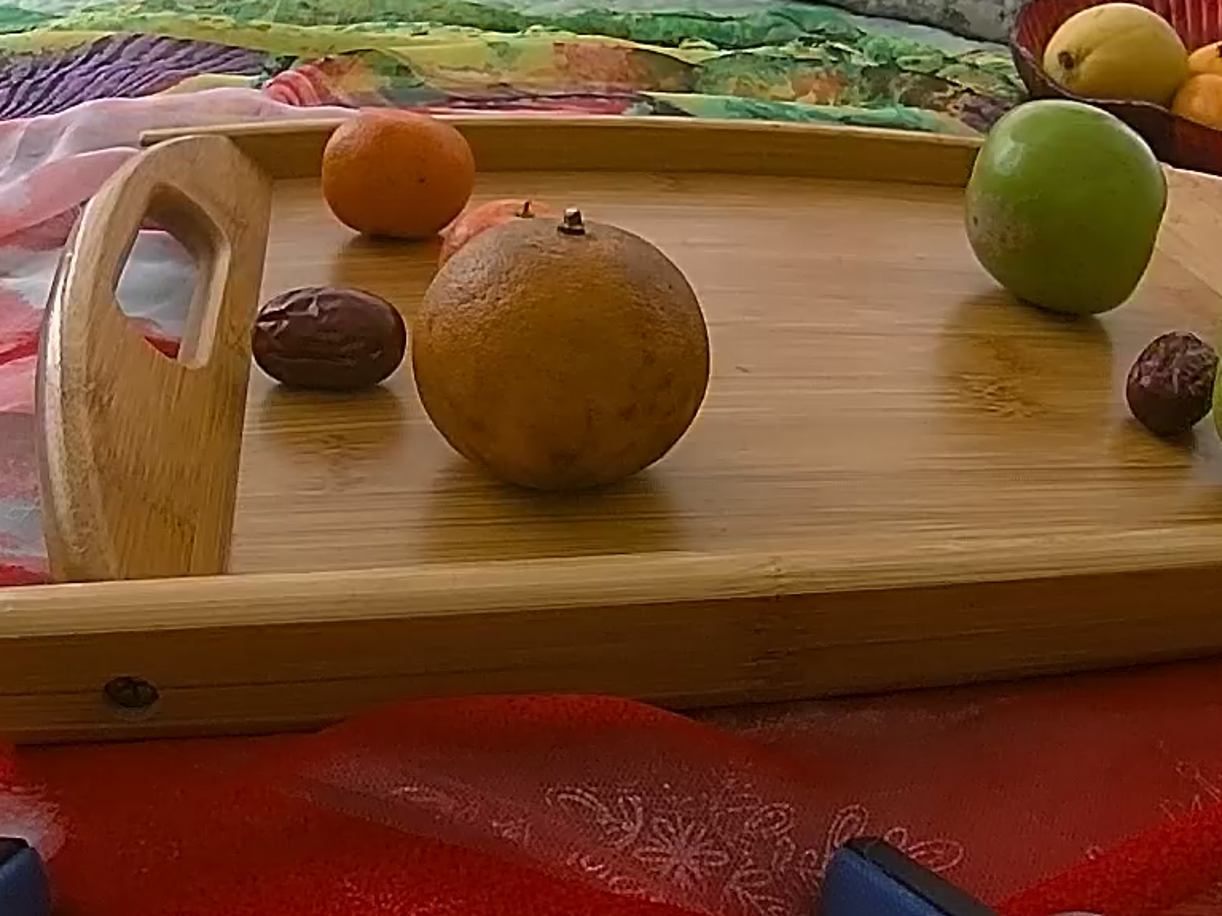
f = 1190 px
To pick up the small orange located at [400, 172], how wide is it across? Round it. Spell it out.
four centimetres
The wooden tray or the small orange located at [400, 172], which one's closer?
the wooden tray
